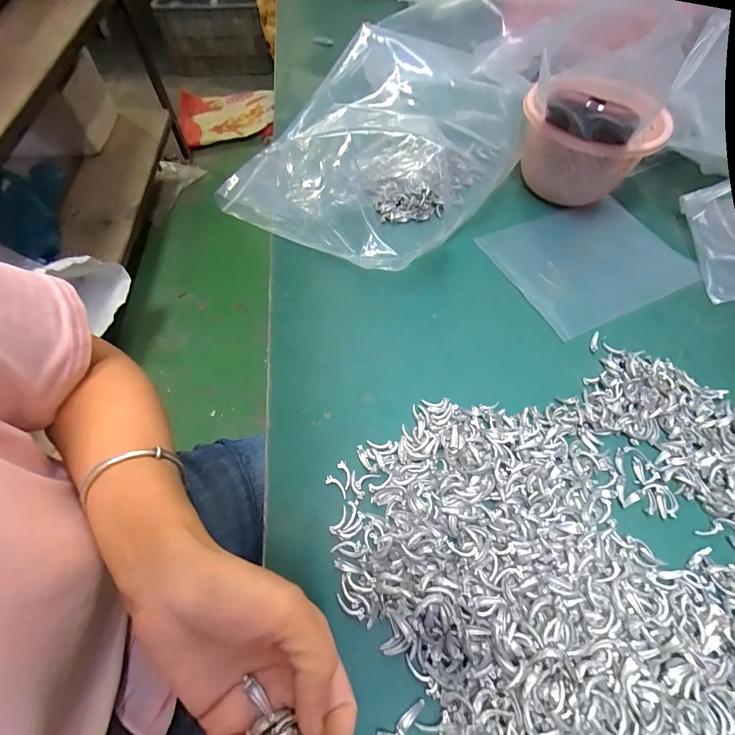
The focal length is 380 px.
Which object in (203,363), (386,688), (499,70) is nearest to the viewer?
(386,688)

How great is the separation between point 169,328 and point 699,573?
1.372 meters

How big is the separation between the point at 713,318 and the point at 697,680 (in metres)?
0.320

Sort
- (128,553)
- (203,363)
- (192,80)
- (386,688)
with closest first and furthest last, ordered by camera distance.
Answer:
(128,553) < (386,688) < (203,363) < (192,80)

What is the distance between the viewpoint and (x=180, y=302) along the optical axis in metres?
1.298

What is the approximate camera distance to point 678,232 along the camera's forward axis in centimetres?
43.8

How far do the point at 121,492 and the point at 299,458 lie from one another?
114 mm

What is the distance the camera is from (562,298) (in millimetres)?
398

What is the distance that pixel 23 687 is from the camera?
0.549 feet

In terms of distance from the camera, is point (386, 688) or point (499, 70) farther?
point (499, 70)

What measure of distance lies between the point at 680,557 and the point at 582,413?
0.368 ft

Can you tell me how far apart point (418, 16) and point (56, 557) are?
81.1 centimetres

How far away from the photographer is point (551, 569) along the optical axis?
0.241 m

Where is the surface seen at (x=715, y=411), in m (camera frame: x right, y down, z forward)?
(0.291, 0.037, 0.318)

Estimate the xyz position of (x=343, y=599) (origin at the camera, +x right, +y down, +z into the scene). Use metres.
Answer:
(-0.015, 0.147, 0.240)

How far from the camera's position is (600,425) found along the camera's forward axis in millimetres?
307

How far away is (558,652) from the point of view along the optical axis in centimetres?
21.8

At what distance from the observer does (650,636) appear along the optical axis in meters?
0.225

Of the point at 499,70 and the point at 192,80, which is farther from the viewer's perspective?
the point at 192,80

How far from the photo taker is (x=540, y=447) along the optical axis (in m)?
0.288

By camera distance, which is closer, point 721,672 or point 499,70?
point 721,672

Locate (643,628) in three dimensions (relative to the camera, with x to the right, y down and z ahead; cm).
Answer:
(16.5, 15.6, 22.7)

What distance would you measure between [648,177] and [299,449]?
56.8 cm
